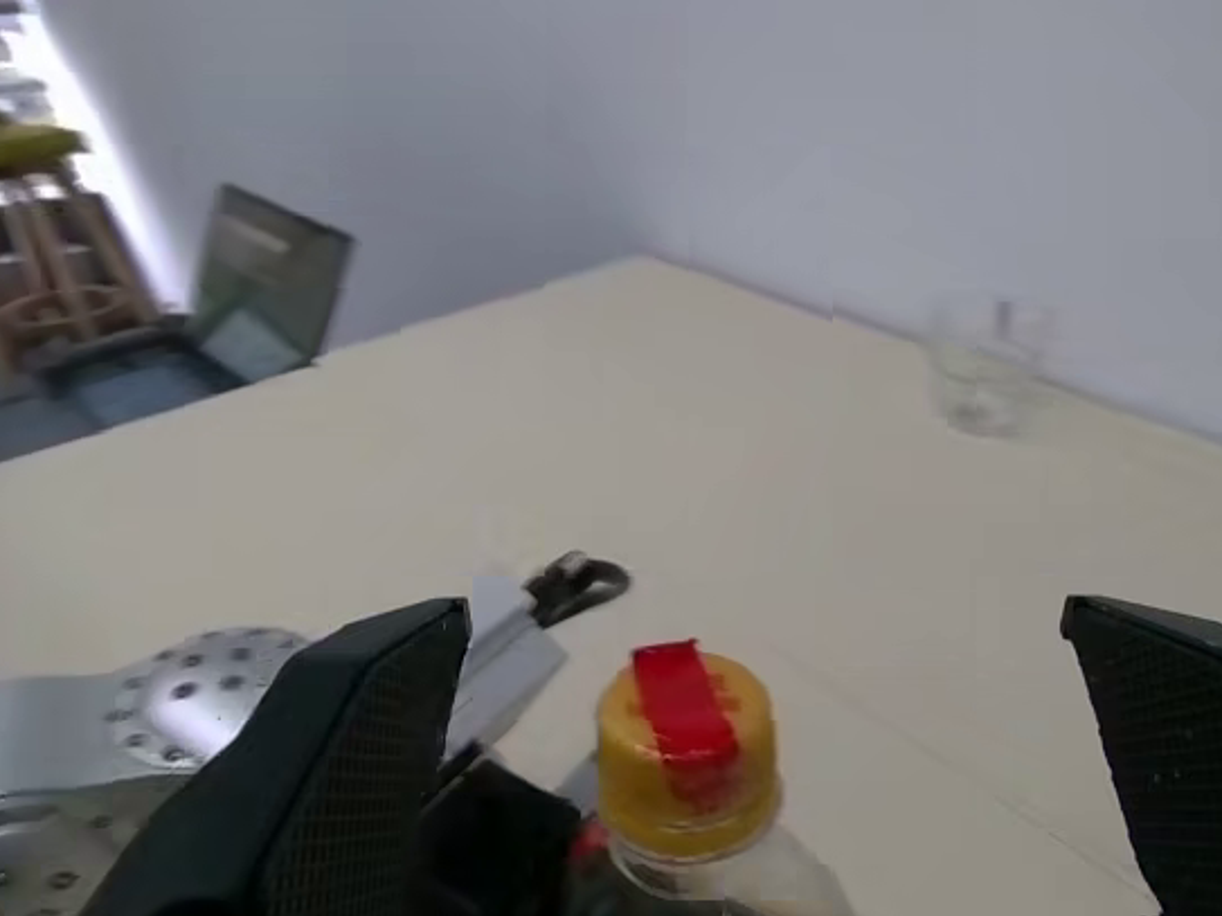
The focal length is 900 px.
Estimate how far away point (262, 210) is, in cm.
105.8
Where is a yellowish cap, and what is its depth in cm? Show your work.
Pixel: (685, 746)
Opposite edges: (689, 642), (689, 858)
Apparent span = 858 - 642 = 216 px
True span: about 3.2 cm
Distance from the camera = focal length * true span / apparent span = 900 * 3.2 / 216 = 13.3 cm
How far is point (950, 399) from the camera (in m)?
0.667
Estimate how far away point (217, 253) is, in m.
1.090
